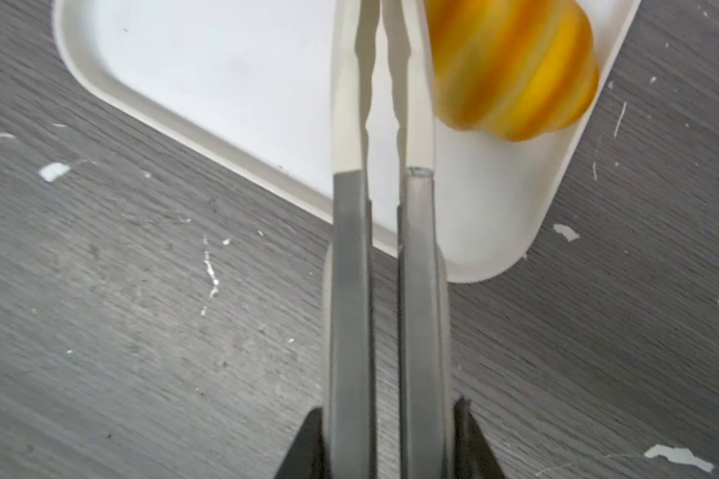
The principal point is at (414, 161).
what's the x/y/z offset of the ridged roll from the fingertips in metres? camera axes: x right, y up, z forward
[0.042, 0.093, 0.063]
